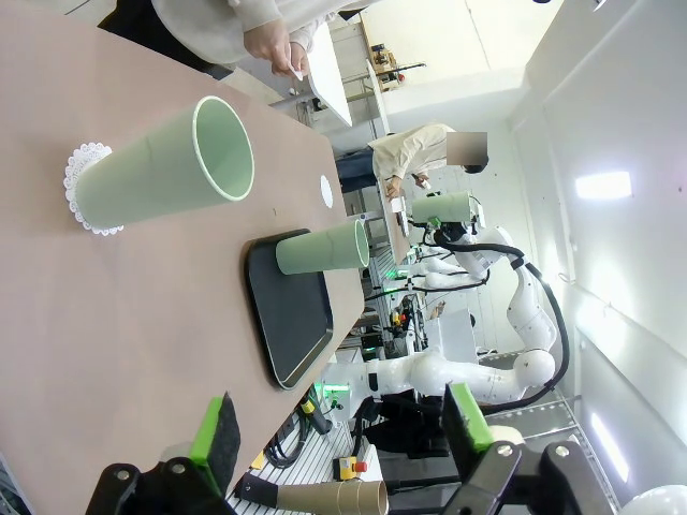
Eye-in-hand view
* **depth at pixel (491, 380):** 108 cm
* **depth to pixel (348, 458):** 117 cm
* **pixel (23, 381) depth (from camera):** 22 cm
